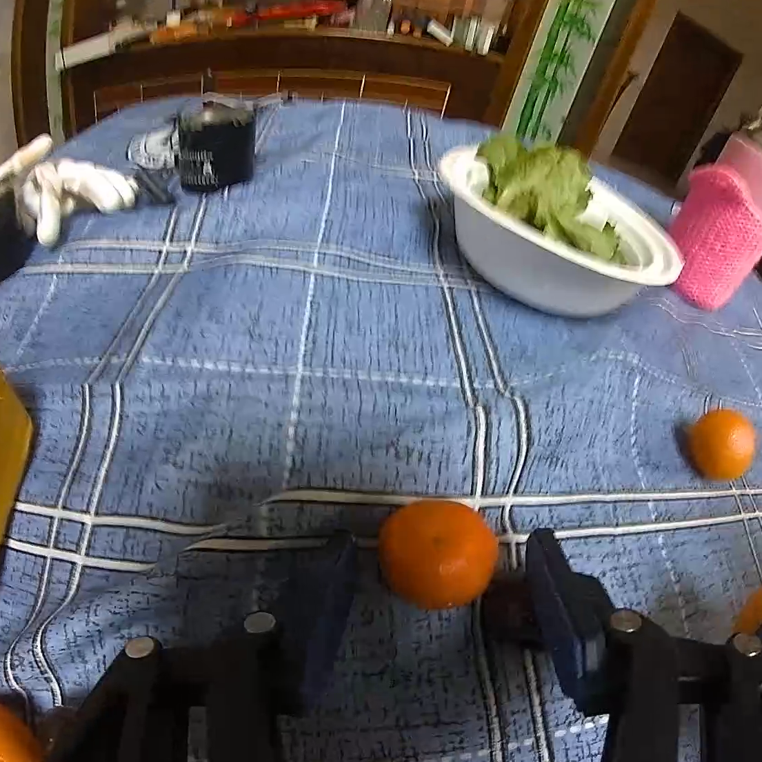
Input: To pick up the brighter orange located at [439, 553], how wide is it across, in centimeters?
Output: Approximately 3.3 centimeters.
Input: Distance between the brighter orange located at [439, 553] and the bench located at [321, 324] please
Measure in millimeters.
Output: Roughly 115 millimeters.
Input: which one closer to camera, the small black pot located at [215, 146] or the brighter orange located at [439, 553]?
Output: I'd say the brighter orange.
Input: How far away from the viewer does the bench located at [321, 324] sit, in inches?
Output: Its depth is about 6.8 inches.
